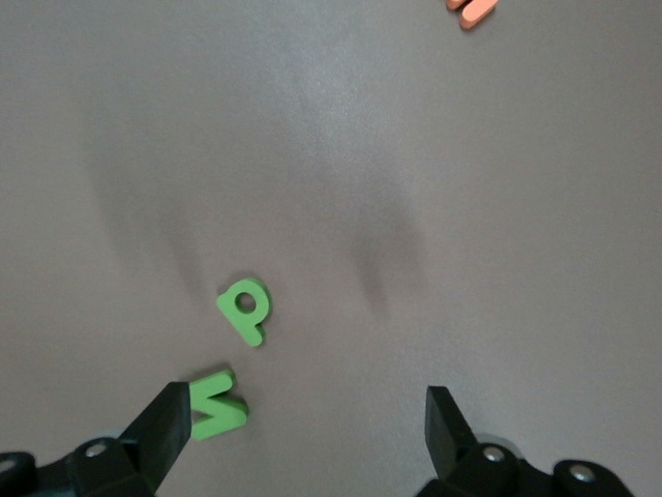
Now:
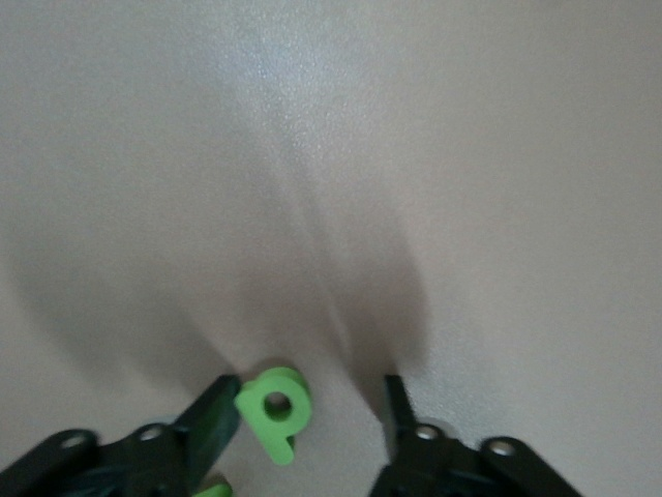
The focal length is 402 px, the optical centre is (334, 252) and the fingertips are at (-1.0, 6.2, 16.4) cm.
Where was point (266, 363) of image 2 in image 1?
[236, 276]
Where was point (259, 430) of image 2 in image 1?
[235, 321]
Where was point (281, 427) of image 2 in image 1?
[250, 317]
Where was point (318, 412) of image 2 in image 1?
[281, 309]
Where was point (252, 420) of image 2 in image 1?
[229, 315]
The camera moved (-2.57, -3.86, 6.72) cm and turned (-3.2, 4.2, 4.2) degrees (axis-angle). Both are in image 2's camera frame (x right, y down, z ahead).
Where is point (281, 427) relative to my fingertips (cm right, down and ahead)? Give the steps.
In image 1: (250, 317)
Lens distortion: small
Without the rotation = (250, 317) rotated by (3.2, -4.2, -4.2) degrees = (224, 302)
Disparity in y = 302 - 427 = -125 px
Pixels from centre = 302 - 252 = 50 px
Depth = (focal length · move down - pixels from centre · move ahead) / disparity = (402 · (-3.86) - 50 · 6.72) / (-125) = (-1551.72 - 336) / (-125) = -1887.72 / (-125) = 15.1 cm
Right of the camera = (x - centre x) · depth / focal length = (281 - 334) · 15.1 / 402 = -2.0 cm
Down from the camera = (y - centre y) · depth / focal length = (427 - 252) · 15.1 / 402 = 6.6 cm
From the fingertips = (right, down, depth) - fingertips = (-2.0, 6.6, 15.1) - (-1.0, 6.2, 16.4) = (-1.0, 0.4, -1.3) cm
Would closing now pinch that exact spot? yes
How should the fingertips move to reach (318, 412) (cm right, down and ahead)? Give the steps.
In image 1: (281, 309)
Lens distortion: small
Without the rotation = (281, 309) rotated by (3.2, -4.2, -4.2) degrees = (255, 292)
Disparity in y = 292 - 412 = -120 px
Pixels from centre = 292 - 252 = 40 px
Depth = (focal length · move down - pixels from centre · move ahead) / disparity = (402 · (-3.86) - 40 · 6.72) / (-120) = (-1551.72 - 268.8) / (-120) = -1820.52 / (-120) = 15.2 cm
Right of the camera = (x - centre x) · depth / focal length = (318 - 334) · 15.2 / 402 = -0.6 cm
Down from the camera = (y - centre y) · depth / focal length = (412 - 252) · 15.2 / 402 = 6.0 cm
From the fingertips = (right, down, depth) - fingertips = (-0.6, 6.0, 15.2) - (-1.0, 6.2, 16.4) = (0.4, -0.2, -1.2) cm
Would closing now pinch that exact spot? yes
